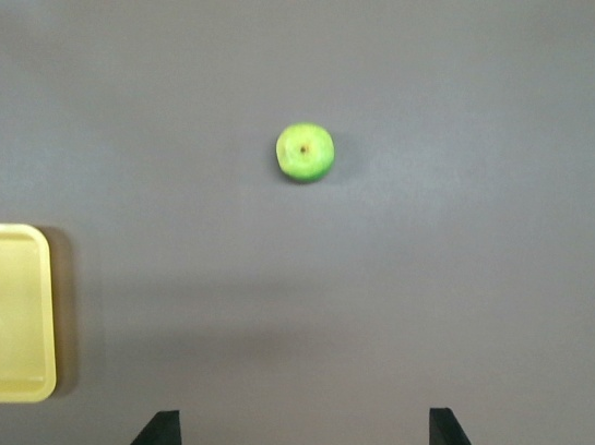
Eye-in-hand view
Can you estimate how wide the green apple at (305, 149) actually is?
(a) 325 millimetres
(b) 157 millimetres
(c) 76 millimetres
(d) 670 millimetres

c

